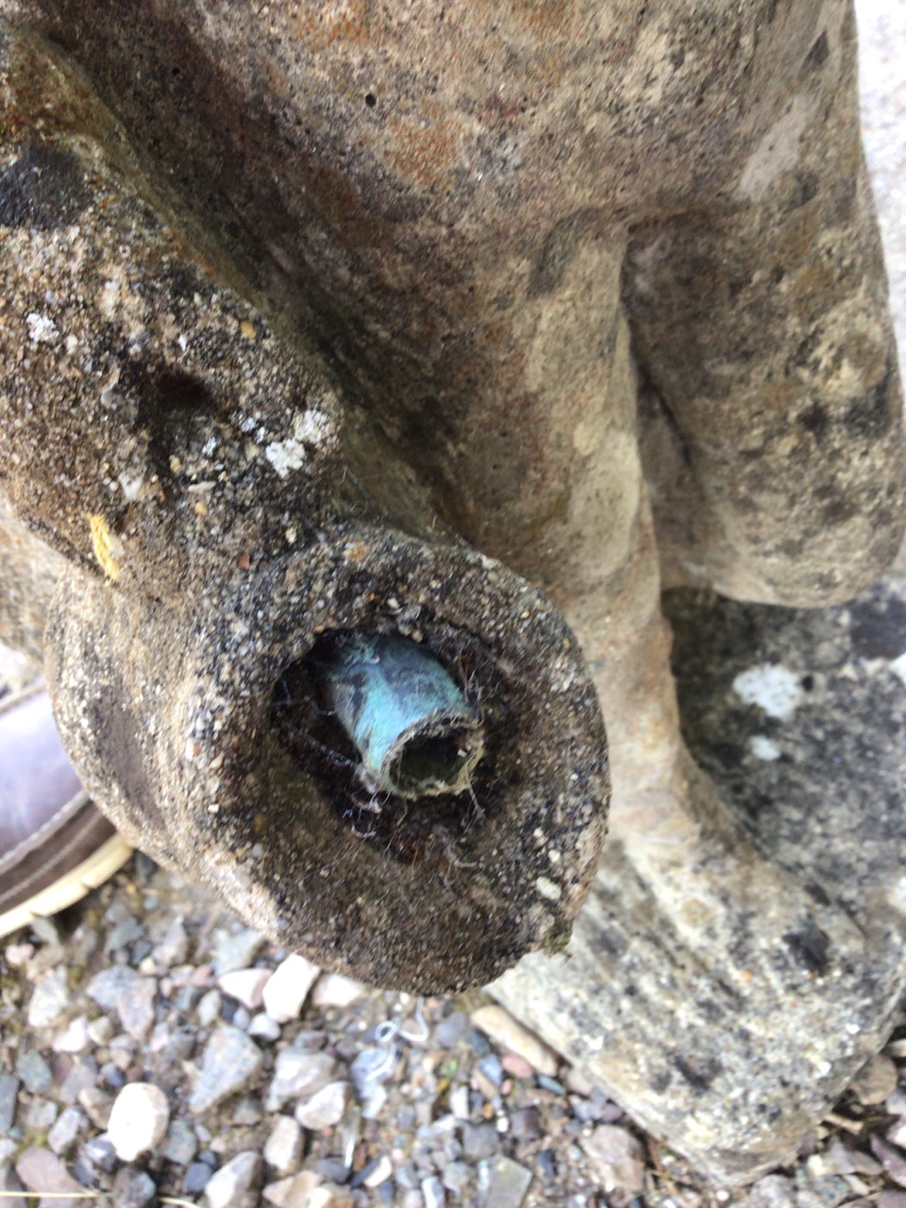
Which one is closer to the lens, the grey gravel stone @ <225, 1068> or point <542, 490>, in this image?
(1) the grey gravel stone @ <225, 1068>
(2) point <542, 490>
-> 2
What depth would a depth sensor at the camera report for the small pebble @ <514, 1038>?
(1) 125 mm
(2) 230 mm
(3) 423 mm
-> 3
Distance of point <884, 444> from the lens?
(1) 472 mm
(2) 747 mm
(3) 1180 mm
(4) 299 mm
-> 4
I'd like to know the distance between the small pebble @ <514, 1038> and the grey gravel stone @ <225, 1068>.
(1) 193 mm
(2) 93 mm
-> 2
Less than 150 mm between the lens and point <498, 229>?
(1) Yes
(2) No
-> 2
